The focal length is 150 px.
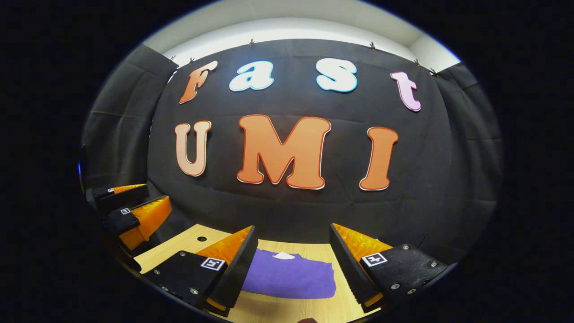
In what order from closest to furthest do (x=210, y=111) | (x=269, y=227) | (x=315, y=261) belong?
(x=315, y=261) → (x=210, y=111) → (x=269, y=227)

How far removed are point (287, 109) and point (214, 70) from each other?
0.548 metres

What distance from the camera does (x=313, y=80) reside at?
489mm

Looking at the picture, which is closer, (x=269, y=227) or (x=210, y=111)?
(x=210, y=111)

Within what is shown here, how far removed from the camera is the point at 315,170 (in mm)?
518

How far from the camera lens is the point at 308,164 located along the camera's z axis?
0.515m

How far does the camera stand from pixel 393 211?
1.750 feet

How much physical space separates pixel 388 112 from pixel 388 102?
58 millimetres

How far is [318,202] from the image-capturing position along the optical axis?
55.8 cm

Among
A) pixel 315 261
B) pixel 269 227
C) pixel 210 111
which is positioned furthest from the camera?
pixel 269 227

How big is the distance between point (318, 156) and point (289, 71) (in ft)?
1.457

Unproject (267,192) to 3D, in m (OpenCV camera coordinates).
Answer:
(-0.083, 0.124, 0.569)

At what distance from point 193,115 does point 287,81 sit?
489 millimetres

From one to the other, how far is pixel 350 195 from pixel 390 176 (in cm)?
20.4

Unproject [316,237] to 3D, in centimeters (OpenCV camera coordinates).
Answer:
(14.6, 40.9, 63.0)

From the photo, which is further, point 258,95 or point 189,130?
point 189,130

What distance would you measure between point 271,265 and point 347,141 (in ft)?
2.088

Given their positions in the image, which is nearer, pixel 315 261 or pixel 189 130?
pixel 315 261

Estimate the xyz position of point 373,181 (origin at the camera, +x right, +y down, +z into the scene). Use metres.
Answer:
(0.350, 0.075, 0.507)

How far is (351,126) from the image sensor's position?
0.480 meters

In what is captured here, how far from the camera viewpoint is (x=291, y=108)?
0.505 metres

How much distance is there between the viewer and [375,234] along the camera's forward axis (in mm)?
588

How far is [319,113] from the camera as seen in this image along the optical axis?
492 millimetres
